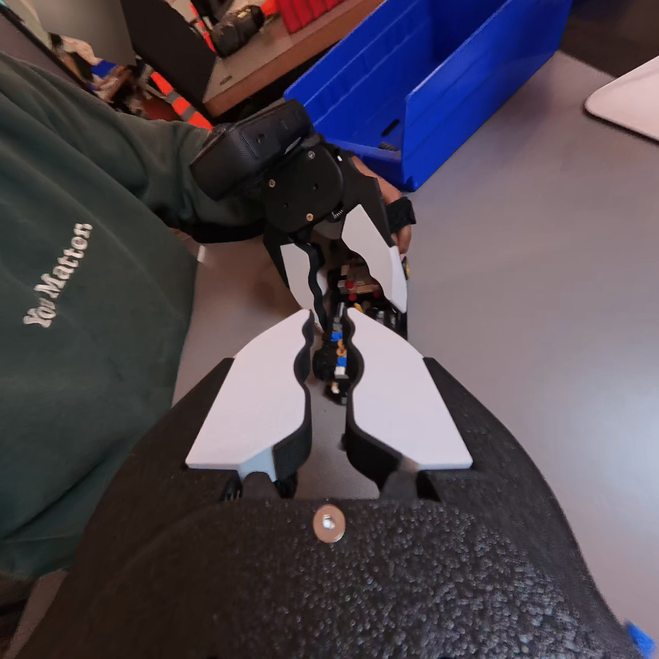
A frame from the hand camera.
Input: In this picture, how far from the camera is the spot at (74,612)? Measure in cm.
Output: Somewhere near 4.3 cm.
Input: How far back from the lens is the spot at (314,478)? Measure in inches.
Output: It's about 8.6 in away.
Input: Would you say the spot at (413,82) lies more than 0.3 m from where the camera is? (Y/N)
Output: Y.
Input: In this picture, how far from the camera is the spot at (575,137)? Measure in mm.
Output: Estimated at 276 mm.
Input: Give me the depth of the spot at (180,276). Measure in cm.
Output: 39.3 cm.
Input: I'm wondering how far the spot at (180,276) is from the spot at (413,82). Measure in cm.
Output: 47.7 cm
